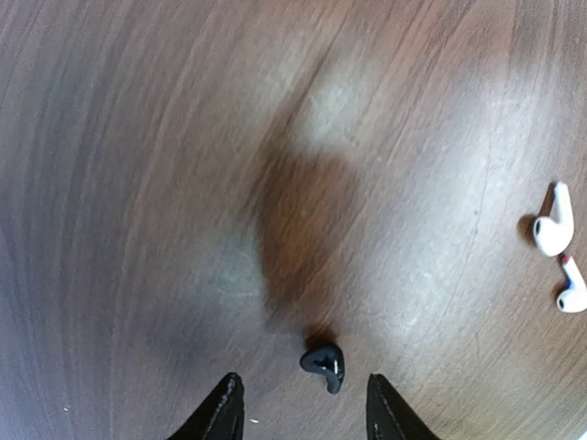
the spot at (149,177) z-depth: 111mm
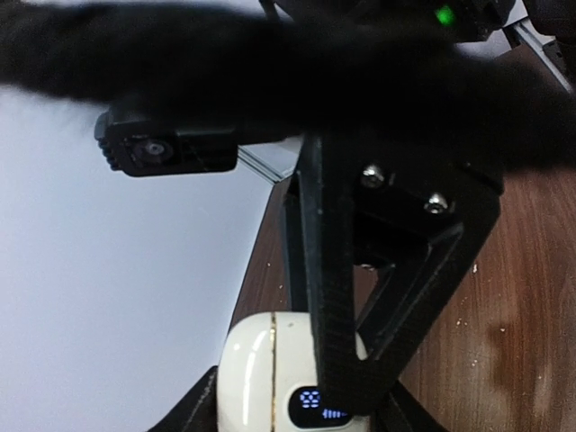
the spot at (221,340) z-depth: 635mm
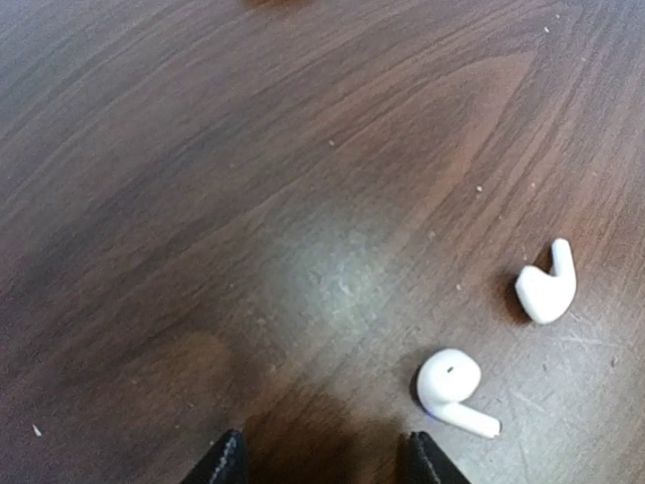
the spot at (199,70) z-depth: 139mm
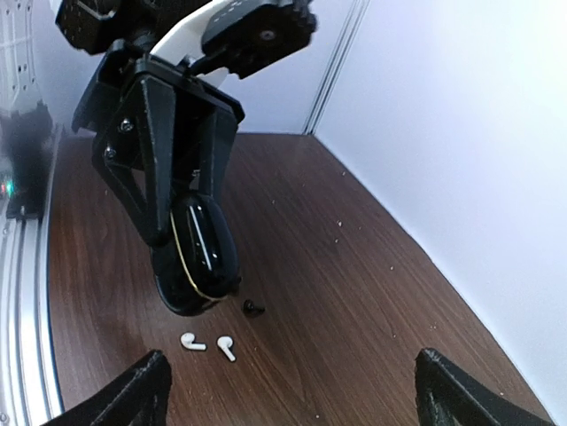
the spot at (320,361) z-depth: 364mm
